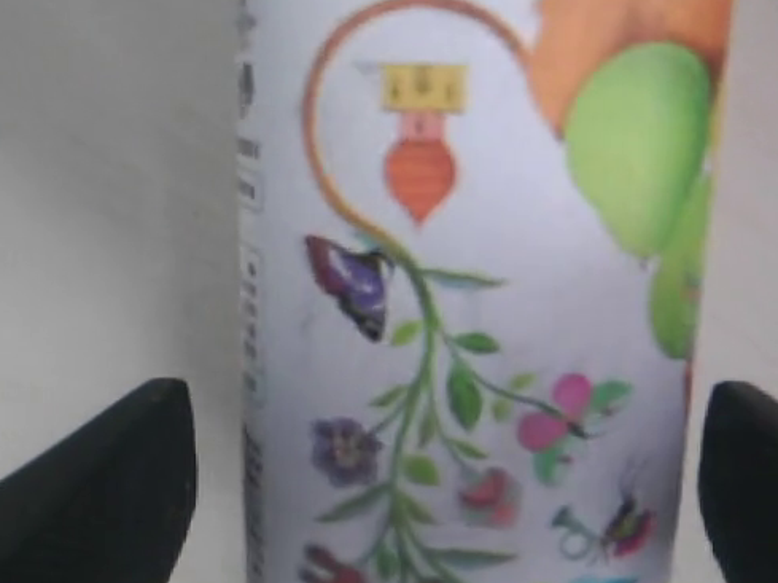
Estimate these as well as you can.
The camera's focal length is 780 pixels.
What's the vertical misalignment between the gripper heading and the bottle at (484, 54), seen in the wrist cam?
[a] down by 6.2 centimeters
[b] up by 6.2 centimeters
b
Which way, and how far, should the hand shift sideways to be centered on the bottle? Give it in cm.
Right by 0.2 centimeters.
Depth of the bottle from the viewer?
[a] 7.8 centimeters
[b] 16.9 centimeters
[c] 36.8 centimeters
a
